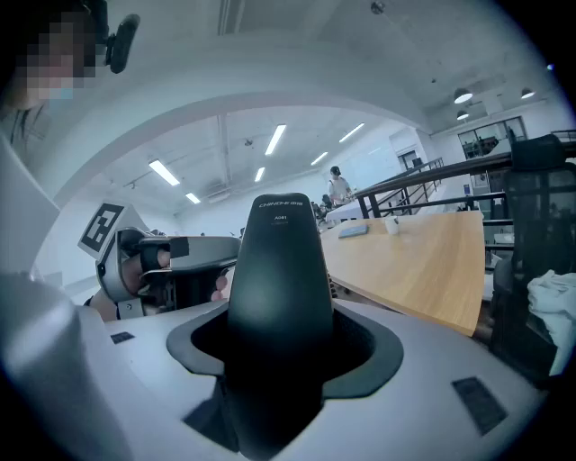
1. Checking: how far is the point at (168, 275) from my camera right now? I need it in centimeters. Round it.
11cm or so.
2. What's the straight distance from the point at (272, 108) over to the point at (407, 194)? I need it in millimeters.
Straight line: 3353mm.
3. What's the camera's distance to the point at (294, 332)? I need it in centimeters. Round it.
Around 7cm.
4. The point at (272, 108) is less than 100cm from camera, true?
no
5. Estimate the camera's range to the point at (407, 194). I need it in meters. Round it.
1.75m or so.
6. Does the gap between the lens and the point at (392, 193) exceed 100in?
no
